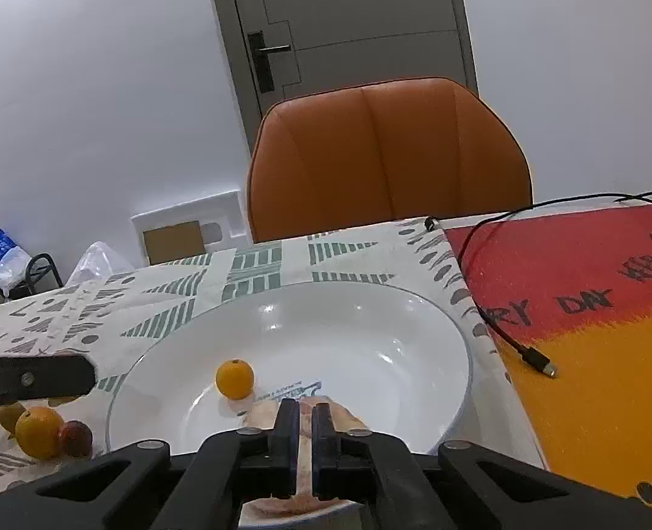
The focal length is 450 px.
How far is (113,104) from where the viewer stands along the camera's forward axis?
1.582m

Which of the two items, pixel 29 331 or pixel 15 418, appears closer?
pixel 15 418

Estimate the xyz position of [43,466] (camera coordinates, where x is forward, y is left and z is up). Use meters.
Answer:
(0.246, 0.193, -0.134)

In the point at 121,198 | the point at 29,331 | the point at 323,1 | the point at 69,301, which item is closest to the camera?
the point at 29,331

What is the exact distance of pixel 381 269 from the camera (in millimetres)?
419

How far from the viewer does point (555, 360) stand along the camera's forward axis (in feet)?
0.887

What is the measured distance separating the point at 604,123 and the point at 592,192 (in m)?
0.187

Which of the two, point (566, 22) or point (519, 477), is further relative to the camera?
point (566, 22)

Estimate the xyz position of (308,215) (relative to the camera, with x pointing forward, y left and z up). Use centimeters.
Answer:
(73.1, 2.7, 8.0)

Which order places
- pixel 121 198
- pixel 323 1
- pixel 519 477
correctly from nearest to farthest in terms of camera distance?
pixel 519 477 < pixel 323 1 < pixel 121 198

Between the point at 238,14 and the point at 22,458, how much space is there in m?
1.617

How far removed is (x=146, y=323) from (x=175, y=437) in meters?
0.185

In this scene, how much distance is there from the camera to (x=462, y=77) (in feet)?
5.178

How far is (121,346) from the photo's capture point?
374 mm

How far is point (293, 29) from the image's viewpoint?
1507 mm

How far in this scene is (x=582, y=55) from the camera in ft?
2.830

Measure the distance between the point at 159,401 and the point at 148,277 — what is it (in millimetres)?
285

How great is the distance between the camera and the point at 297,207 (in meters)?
0.723

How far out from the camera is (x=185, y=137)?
164.9 centimetres

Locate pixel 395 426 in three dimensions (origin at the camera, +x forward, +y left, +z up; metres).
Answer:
(0.230, -0.037, -0.085)

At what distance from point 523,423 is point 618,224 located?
355 mm

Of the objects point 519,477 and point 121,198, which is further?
point 121,198

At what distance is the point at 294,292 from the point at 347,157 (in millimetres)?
481
